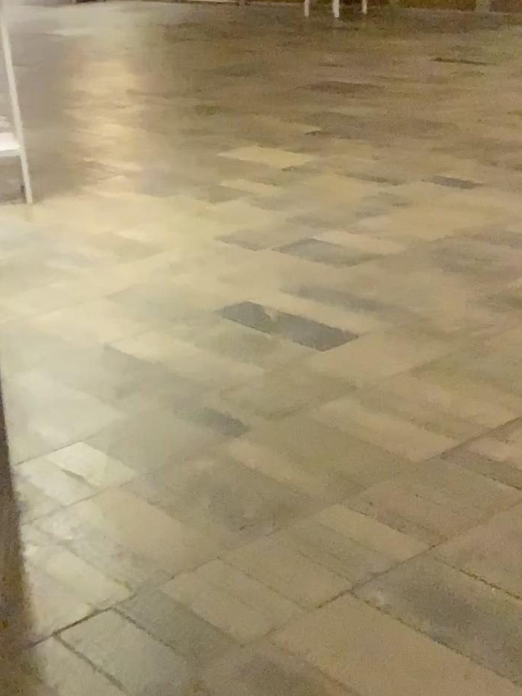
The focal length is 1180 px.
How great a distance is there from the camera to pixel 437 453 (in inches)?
127

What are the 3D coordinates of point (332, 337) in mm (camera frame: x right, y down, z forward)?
(237, -36, 4051)

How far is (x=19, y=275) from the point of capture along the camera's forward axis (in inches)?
188

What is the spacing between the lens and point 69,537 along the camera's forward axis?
2831 millimetres

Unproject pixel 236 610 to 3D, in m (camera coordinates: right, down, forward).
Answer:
(-0.05, 0.57, 2.53)

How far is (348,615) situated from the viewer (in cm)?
251

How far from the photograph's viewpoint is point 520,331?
13.4 feet

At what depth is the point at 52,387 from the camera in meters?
3.69

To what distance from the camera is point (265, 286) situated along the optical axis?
455 centimetres

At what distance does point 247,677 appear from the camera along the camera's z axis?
2.30m

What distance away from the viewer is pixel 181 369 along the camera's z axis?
3.80 meters
